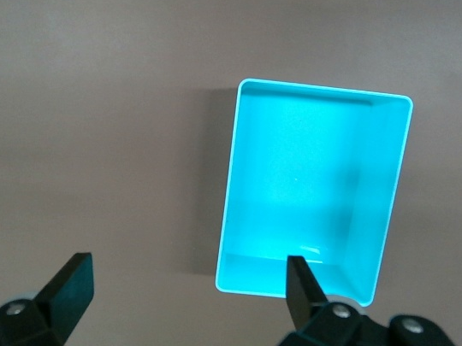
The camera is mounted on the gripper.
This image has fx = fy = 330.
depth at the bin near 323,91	48.2 centimetres
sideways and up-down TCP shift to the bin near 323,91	right by 17.4 centimetres; up by 9.6 centimetres
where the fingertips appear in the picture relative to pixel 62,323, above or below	above
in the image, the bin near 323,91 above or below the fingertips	above
